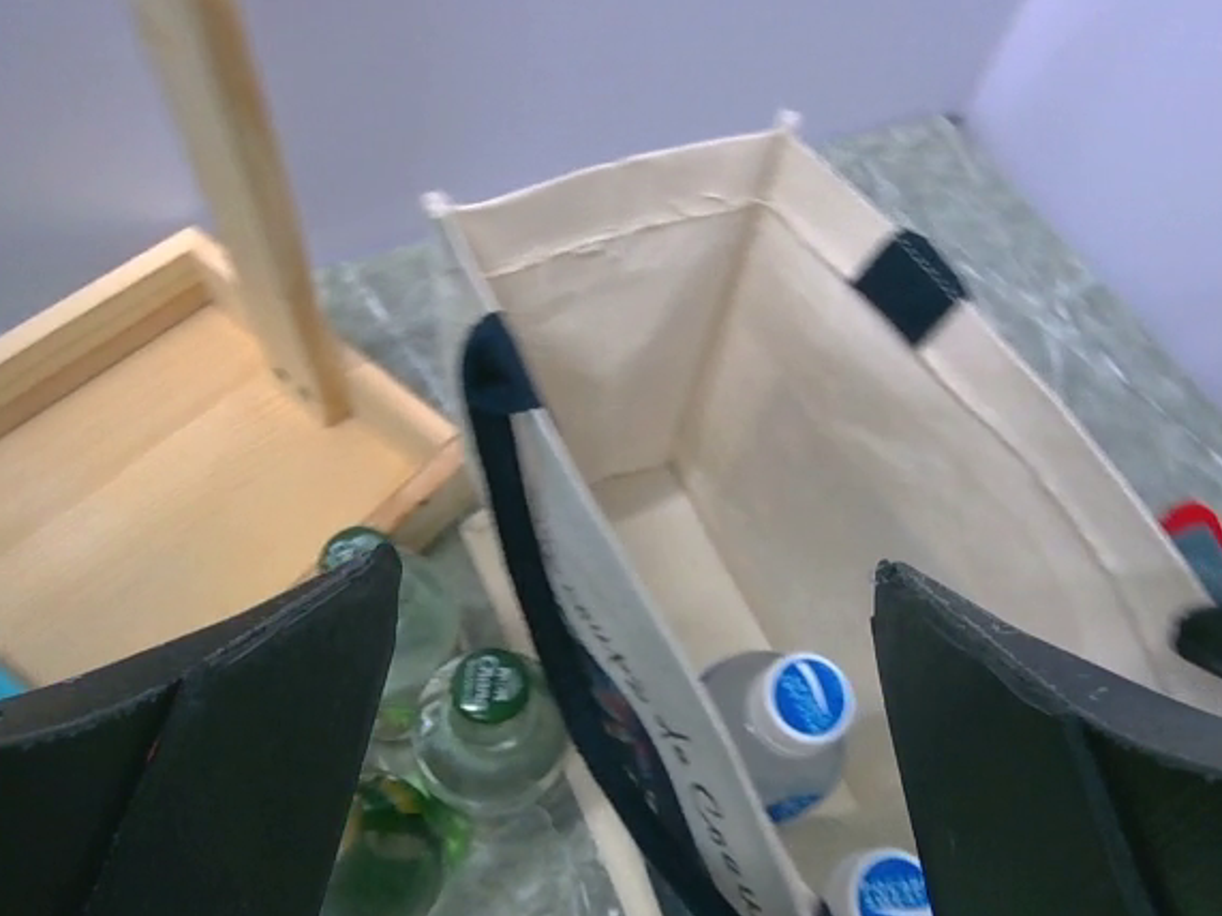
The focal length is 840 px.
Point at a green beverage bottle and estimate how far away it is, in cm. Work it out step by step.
Pixel: (491, 743)
Edge pixels: (418, 757), (556, 711)
Span in the image = √((556 − 418)² + (757 − 711)²) = 145 px
Real span ≈ 5.6 cm
Depth = focal length × real span ÷ span in the image = 840 × 5.6 ÷ 145 = 32.4 cm
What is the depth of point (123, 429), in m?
0.481
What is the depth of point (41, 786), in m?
0.066
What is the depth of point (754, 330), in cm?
38.3
